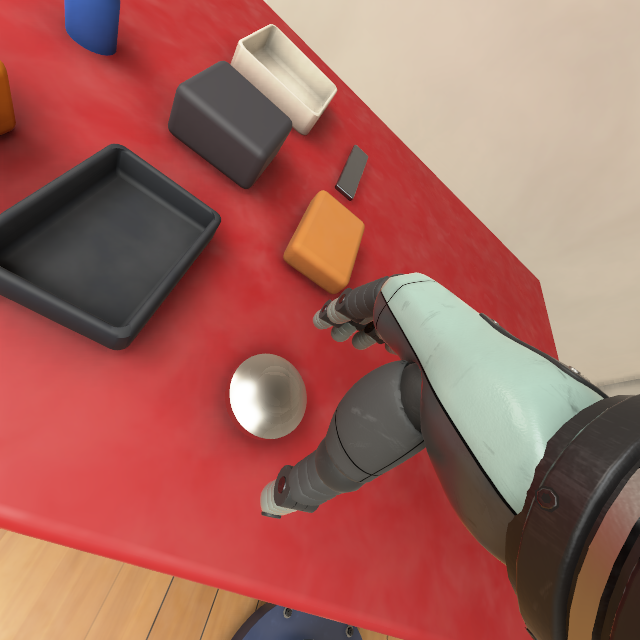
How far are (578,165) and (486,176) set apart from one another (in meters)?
0.188

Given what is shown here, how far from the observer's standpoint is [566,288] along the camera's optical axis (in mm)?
971

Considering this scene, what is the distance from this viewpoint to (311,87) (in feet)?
1.562

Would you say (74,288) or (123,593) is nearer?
(74,288)

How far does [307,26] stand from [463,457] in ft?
2.873

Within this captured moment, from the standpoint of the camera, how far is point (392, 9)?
0.605 m

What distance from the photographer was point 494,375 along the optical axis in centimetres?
7.4

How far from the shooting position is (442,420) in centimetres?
7.8

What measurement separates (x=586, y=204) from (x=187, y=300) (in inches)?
38.31

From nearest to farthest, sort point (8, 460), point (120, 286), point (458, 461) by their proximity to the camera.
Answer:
point (458, 461)
point (8, 460)
point (120, 286)

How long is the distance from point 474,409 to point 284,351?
8.27 inches

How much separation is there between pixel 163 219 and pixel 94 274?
7.1 cm

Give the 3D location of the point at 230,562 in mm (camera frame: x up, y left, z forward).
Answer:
(-147, 54, 190)

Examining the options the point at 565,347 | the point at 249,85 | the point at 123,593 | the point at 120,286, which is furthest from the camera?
the point at 565,347

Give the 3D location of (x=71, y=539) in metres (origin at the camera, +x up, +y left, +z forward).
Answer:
(-0.111, 0.126, 0.158)

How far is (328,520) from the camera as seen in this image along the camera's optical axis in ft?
0.772

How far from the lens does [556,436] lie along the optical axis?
0.203 feet

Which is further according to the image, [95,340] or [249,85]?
[249,85]

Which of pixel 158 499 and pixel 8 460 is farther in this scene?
pixel 158 499

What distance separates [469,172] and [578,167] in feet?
0.757

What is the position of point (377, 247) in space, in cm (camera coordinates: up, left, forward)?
(9.8, -7.8, 42.3)

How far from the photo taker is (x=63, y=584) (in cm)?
64.9

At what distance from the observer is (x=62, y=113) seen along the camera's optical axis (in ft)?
0.795
